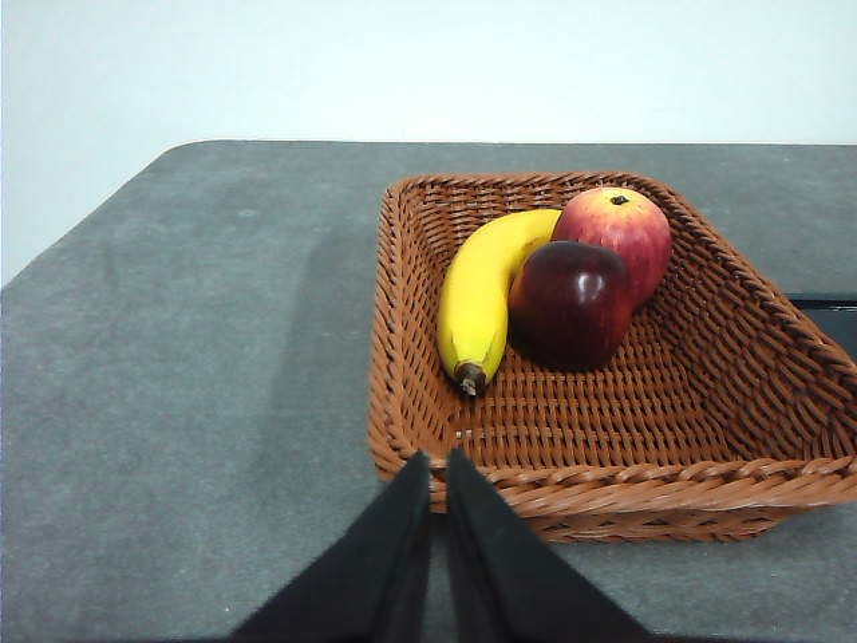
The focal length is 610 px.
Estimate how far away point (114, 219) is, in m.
0.514
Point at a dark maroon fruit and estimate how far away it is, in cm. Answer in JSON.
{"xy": [569, 303], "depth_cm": 30.1}
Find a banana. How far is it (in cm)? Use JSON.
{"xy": [484, 296], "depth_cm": 31.9}
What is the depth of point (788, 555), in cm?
24.3
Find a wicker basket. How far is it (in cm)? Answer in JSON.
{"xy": [591, 489], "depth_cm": 19.5}
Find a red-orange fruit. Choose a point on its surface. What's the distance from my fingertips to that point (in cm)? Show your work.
Where the fingertips would meet: pixel (443, 468), depth: about 12.3 cm
Red-orange fruit: pixel (617, 232), depth: about 33.5 cm
Ahead = object depth - fingertip depth = 33.5 - 12.3 = 21.2 cm
Right of the fingertips: about 9.8 cm
Down from the fingertips: about -7.9 cm
Distance = sqrt(ahead^2 + right^2 + down^2) = sqrt(21.2^2 + 9.8^2 + (-7.9)^2) = 24.7 cm
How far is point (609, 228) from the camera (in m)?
0.336
